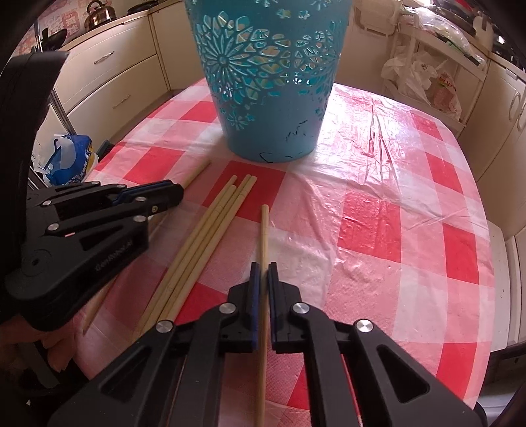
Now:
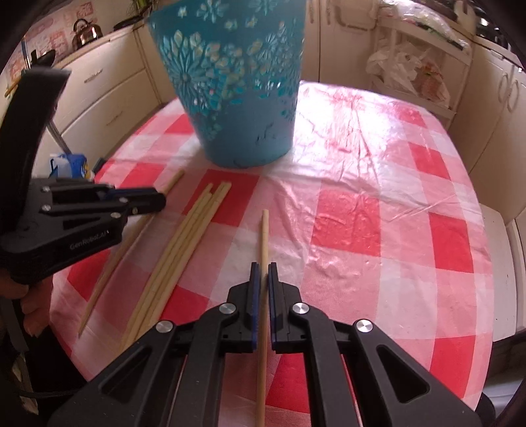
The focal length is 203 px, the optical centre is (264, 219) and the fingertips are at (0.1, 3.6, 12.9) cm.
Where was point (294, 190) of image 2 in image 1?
[320, 189]
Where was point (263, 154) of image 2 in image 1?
[291, 151]
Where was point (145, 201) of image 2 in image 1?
[163, 196]
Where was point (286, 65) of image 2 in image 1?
[328, 63]
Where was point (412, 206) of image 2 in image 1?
[428, 216]
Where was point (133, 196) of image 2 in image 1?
[150, 192]
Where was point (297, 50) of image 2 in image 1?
[338, 50]
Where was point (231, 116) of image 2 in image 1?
[267, 107]
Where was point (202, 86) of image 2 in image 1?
[241, 72]
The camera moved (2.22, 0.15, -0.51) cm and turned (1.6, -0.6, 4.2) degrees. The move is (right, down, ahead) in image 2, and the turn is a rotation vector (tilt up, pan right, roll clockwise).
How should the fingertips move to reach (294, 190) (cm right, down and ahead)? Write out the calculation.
Same point in image 1: (320, 189)
Lens distortion: too large to triangulate
Estimated depth ~ 17.0 cm
Right of the camera = (x - centre x) * depth / focal length = (294 - 264) * 17.0 / 203 = 2.5 cm
Down from the camera = (y - centre y) * depth / focal length = (190 - 219) * 17.0 / 203 = -2.4 cm
From the fingertips = (right, down, depth) - fingertips = (2.5, -2.4, 17.0) - (0.1, 3.6, 12.9) = (2.4, -6.0, 4.1) cm
Is that point where the fingertips would close? no
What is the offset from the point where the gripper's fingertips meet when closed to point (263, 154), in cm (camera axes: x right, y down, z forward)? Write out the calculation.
Same point in image 1: (291, 151)
Lens distortion: too large to triangulate
Estimated depth ~ 17.8 cm
Right of the camera ~ -0.1 cm
Down from the camera ~ -5.9 cm
From the fingertips = (right, down, depth) - fingertips = (-0.1, -5.9, 17.8) - (0.1, 3.6, 12.9) = (-0.2, -9.5, 4.9) cm
Is that point where the fingertips would close? no
